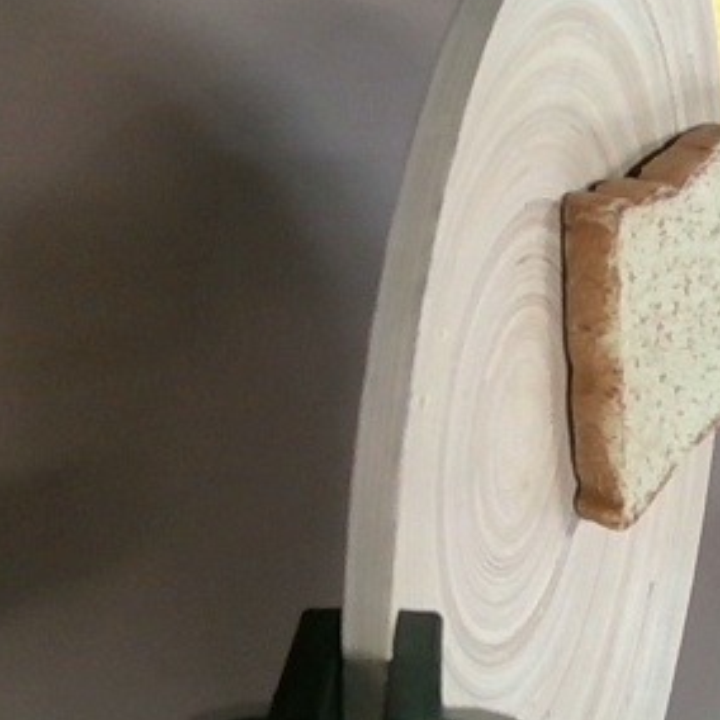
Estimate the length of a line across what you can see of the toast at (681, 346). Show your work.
True span ≈ 11.0 cm
Edge pixels: (681, 133), (681, 462)
Span in the image = 462 - 133 = 329 px
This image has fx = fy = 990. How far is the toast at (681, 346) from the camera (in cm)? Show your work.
Distance = focal length · true span / span in the image = 990 · 11.0 / 329 = 33.1 cm
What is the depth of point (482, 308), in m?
0.230
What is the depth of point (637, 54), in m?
0.283
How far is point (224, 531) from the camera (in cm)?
33.8
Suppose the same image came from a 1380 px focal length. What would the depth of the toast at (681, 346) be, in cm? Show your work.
Distance = focal length · true span / span in the image = 1380 · 11.0 / 329 = 46.1 cm
